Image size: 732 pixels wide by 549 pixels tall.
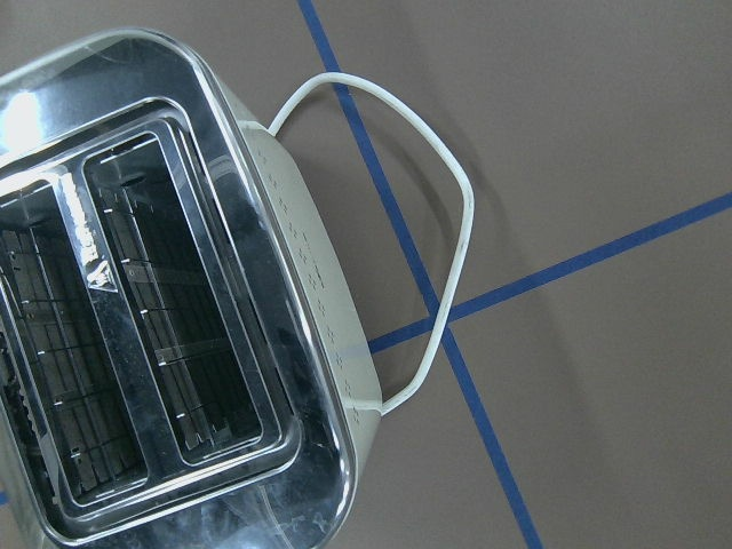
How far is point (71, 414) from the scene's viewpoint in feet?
0.819

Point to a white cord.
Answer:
(467, 220)

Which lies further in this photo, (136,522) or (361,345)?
(361,345)

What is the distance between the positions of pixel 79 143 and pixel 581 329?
1.094 feet

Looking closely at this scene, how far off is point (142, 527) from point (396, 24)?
0.371m

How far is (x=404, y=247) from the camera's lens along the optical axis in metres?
0.400

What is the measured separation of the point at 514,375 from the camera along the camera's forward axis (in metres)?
0.386

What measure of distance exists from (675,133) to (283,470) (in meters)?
0.355

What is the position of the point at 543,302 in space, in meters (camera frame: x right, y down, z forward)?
(0.129, 0.019, 0.386)

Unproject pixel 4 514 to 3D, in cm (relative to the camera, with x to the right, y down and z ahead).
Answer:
(-28.2, 18.5, 41.1)

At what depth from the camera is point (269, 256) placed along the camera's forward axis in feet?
0.737

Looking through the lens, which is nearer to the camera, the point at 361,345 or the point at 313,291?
the point at 313,291

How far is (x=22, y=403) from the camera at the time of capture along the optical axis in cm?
23.5

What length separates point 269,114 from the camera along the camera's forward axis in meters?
0.417

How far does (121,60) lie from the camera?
237 millimetres

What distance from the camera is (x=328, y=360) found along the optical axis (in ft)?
0.752

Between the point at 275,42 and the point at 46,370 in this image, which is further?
the point at 275,42

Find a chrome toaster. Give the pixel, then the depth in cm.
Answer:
[173,320], 26.9 cm
